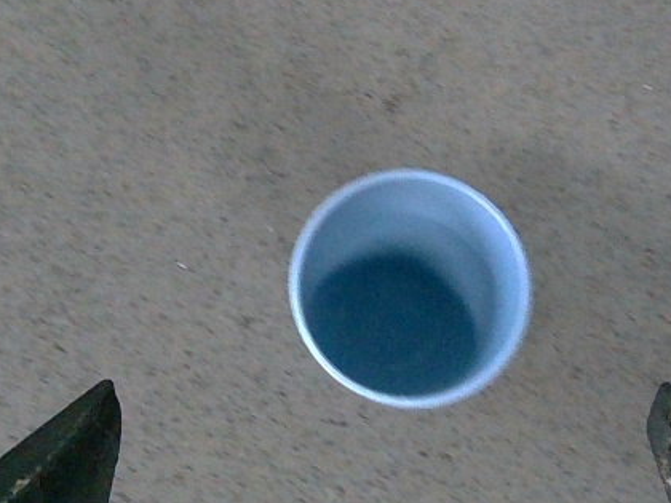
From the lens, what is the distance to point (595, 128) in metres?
0.319

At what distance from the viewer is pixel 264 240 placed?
0.296 metres

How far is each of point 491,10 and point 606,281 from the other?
15.1 cm

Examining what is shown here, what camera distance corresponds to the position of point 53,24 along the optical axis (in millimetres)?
326

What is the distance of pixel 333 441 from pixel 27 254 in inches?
6.47

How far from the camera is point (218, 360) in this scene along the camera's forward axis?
28.2 centimetres

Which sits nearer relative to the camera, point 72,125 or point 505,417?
point 505,417

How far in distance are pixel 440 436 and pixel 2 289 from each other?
0.209 metres

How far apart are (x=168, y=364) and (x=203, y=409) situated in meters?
0.025

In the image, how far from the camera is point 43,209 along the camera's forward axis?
0.978 ft

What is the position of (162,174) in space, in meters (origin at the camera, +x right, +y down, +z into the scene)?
(-0.083, -0.037, 0.304)

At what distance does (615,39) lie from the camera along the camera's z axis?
33.3cm

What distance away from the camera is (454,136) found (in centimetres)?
31.5

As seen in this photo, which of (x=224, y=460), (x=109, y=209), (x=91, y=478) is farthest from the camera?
(x=109, y=209)

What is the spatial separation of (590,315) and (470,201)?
0.124 m

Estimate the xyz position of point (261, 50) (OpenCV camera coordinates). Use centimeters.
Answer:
(-3.8, -10.1, 32.4)

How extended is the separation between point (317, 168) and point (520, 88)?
111mm

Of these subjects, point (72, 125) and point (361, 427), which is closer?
point (361, 427)

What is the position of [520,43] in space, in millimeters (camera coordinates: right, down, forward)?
(94, -106, 330)

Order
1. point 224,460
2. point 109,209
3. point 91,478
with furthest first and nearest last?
point 109,209
point 224,460
point 91,478

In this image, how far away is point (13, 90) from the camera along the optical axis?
1.032 feet

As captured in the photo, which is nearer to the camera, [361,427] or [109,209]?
[361,427]

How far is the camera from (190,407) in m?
0.276
